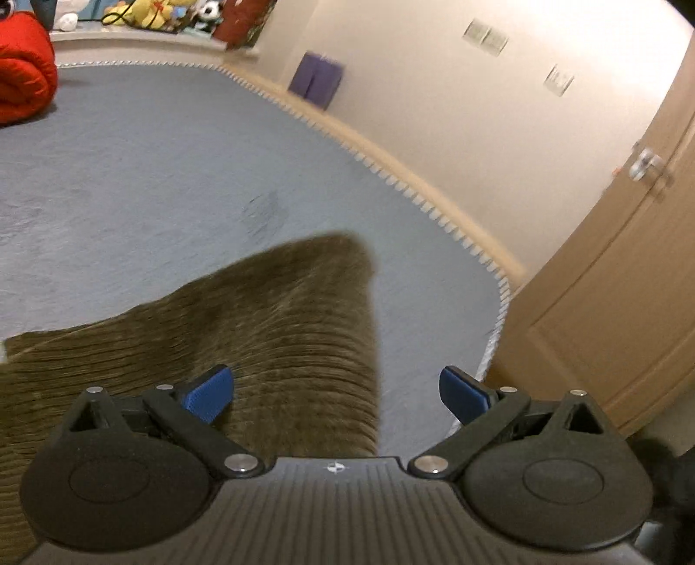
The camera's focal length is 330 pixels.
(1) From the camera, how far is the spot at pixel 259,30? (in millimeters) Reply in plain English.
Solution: The z-distance from the camera to the spot at pixel 259,30 is 1100 millimeters.
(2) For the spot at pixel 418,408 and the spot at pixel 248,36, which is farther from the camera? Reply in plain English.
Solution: Of the two, the spot at pixel 418,408 and the spot at pixel 248,36, the farther is the spot at pixel 248,36.
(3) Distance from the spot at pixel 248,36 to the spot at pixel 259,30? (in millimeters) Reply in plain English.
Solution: In the real scene, the spot at pixel 259,30 and the spot at pixel 248,36 are separated by 76 millimeters, point to point.
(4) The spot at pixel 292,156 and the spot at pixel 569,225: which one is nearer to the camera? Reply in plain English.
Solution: The spot at pixel 292,156 and the spot at pixel 569,225 differ in depth, and the closer of them is the spot at pixel 292,156.
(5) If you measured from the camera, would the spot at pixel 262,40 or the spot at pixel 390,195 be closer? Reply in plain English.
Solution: Comparing the spot at pixel 262,40 with the spot at pixel 390,195, the nearer to the camera is the spot at pixel 390,195.
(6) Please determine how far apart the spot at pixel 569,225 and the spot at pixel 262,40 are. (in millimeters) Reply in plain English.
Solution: The distance separating the spot at pixel 569,225 and the spot at pixel 262,40 is roughly 1542 millimeters.
